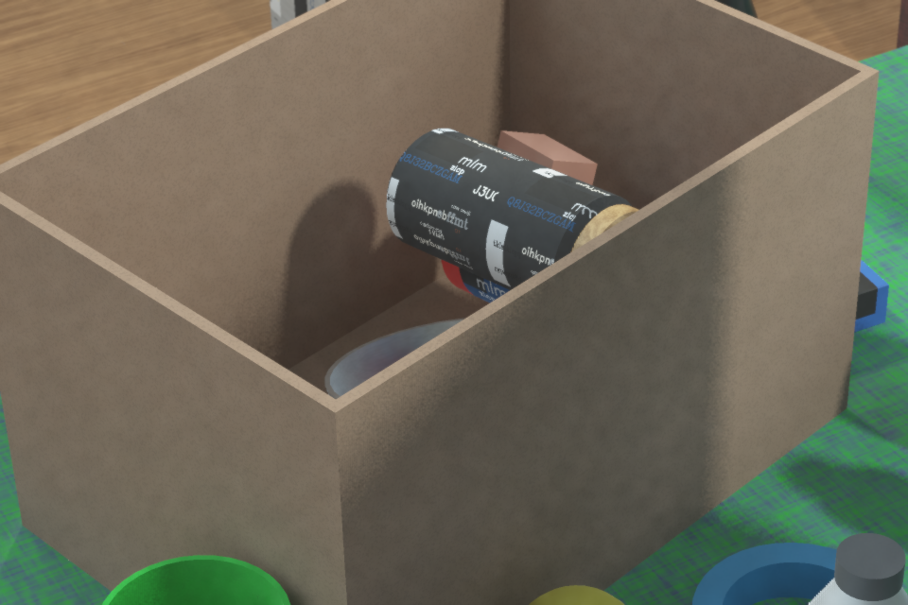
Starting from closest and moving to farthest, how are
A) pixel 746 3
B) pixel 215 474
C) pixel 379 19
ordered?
pixel 215 474 < pixel 379 19 < pixel 746 3

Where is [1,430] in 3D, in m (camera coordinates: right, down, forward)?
(-0.254, 0.072, 1.378)

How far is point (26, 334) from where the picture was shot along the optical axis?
1.208 metres

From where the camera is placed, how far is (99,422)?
1193mm

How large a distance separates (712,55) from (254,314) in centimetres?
29.1

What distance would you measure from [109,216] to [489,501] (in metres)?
0.259

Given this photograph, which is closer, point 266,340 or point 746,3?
point 266,340

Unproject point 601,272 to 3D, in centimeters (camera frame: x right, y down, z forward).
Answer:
(6.8, -1.4, 113.8)

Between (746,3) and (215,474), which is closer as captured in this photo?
(215,474)

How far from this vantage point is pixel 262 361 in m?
1.063

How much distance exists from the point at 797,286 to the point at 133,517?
0.363 metres

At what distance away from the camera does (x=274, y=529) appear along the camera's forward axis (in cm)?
111.5

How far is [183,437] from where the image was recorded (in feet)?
3.735

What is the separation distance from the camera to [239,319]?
1.363m

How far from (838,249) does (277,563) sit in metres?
0.361

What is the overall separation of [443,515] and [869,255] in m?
0.471

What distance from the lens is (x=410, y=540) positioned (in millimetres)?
1114

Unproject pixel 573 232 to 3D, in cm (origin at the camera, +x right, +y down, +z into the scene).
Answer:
(6.0, -3.5, 122.5)

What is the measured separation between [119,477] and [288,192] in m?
0.218

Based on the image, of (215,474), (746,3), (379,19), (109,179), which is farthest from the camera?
(746,3)

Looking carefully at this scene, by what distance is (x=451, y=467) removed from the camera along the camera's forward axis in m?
1.114

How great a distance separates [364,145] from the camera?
1.380 meters
